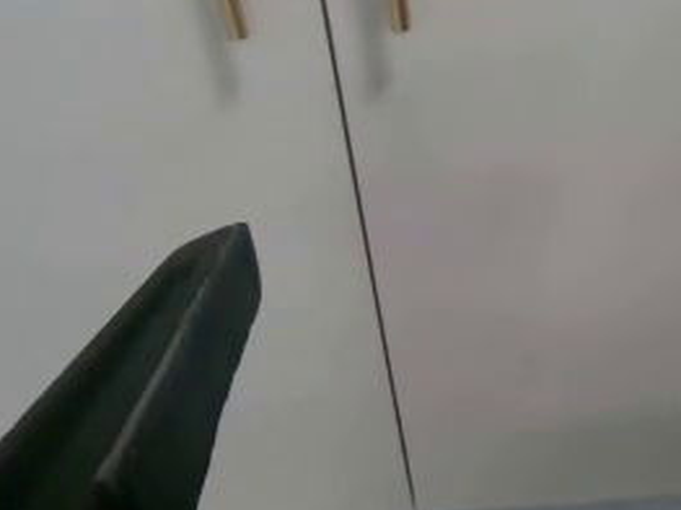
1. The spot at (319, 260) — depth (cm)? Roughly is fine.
55 cm
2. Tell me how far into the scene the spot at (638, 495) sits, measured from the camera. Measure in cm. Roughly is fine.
69 cm
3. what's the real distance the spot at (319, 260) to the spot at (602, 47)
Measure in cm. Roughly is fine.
22 cm
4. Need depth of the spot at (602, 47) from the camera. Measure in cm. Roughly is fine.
45 cm
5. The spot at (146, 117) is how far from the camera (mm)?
493 mm
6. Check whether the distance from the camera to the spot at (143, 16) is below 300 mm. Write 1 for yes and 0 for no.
0
